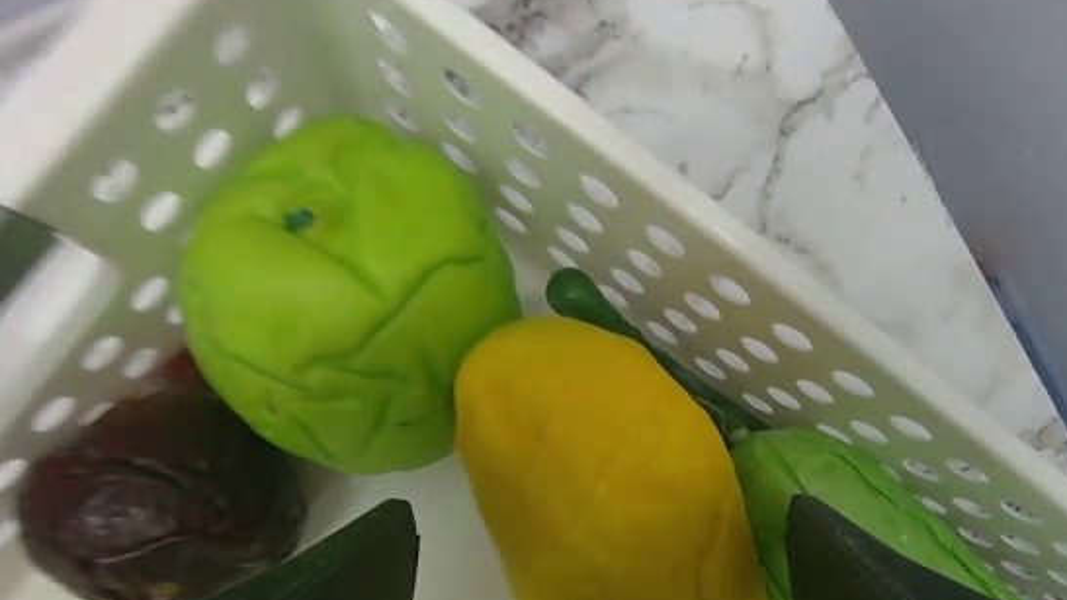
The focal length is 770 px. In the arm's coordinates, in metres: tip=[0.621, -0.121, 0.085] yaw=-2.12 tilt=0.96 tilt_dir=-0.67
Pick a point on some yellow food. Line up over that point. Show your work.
Yellow food: pixel (600, 470)
Spot straight below the gripper: (599, 516)
Error right in the image ≈ -0.003 m
Error up in the image ≈ 0.009 m
Image right, in the arm's axes = (cos(yaw), sin(yaw)) = (cos(-2.12), sin(-2.12)) = (-0.522, -0.853)
Image up, in the arm's axes = (-sin(yaw), cos(yaw)) = (0.853, -0.522)
Move = error right * image right + error up * image up = -0.003 * (-0.522, -0.853) + 0.009 * (0.853, -0.522) = (0.009, -0.002) m
Goal = tip + move = (0.621, -0.121) + (0.009, -0.002) = (0.630, -0.123) m
Distance to move = sqrt(0.009^2 + (-0.002)^2) = 0.009 m
Lined up before moving (within 0.02 m)? 0.009 < 0.02, so yes
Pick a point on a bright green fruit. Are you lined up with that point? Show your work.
Bright green fruit: pixel (344, 264)
Spot straight below the gripper: (599, 516)
Error right in the image ≈ -0.045 m
Error up in the image ≈ 0.044 m
Image right, in the arm's axes = (cos(yaw), sin(yaw)) = (cos(-2.12), sin(-2.12)) = (-0.522, -0.853)
Image up, in the arm's axes = (-sin(yaw), cos(yaw)) = (0.853, -0.522)
Move = error right * image right + error up * image up = -0.045 * (-0.522, -0.853) + 0.044 * (0.853, -0.522) = (0.061, 0.015) m
Goal = tip + move = (0.621, -0.121) + (0.061, 0.015) = (0.682, -0.106) m
Distance to move = sqrt(0.061^2 + 0.015^2) = 0.063 m
Lined up (within 0.02 m)? 0.063 >= 0.02, so no
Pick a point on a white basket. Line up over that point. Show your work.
White basket: pixel (215, 43)
Spot straight below the gripper: (599, 516)
Error right in the image ≈ -0.065 m
Error up in the image ≈ 0.077 m
Image right, in the arm's axes = (cos(yaw), sin(yaw)) = (cos(-2.12), sin(-2.12)) = (-0.522, -0.853)
Image up, in the arm's axes = (-sin(yaw), cos(yaw)) = (0.853, -0.522)
Move = error right * image right + error up * image up = -0.065 * (-0.522, -0.853) + 0.077 * (0.853, -0.522) = (0.100, 0.015) m
Goal = tip + move = (0.621, -0.121) + (0.100, 0.015) = (0.721, -0.106) m
Distance to move = sqrt(0.100^2 + 0.015^2) = 0.101 m
Lined up before moving (within 0.02 m)? 0.101 >= 0.02, so no
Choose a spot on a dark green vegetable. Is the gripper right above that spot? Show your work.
Dark green vegetable: pixel (575, 298)
Spot straight below the gripper: (599, 516)
Error right in the image ≈ -0.002 m
Error up in the image ≈ 0.048 m
Image right, in the arm's axes = (cos(yaw), sin(yaw)) = (cos(-2.12), sin(-2.12)) = (-0.522, -0.853)
Image up, in the arm's axes = (-sin(yaw), cos(yaw)) = (0.853, -0.522)
Move = error right * image right + error up * image up = -0.002 * (-0.522, -0.853) + 0.048 * (0.853, -0.522) = (0.042, -0.023) m
Goal = tip + move = (0.621, -0.121) + (0.042, -0.023) = (0.663, -0.144) m
Distance to move = sqrt(0.042^2 + (-0.023)^2) = 0.048 m
Lined up (within 0.02 m)? 0.048 >= 0.02, so no
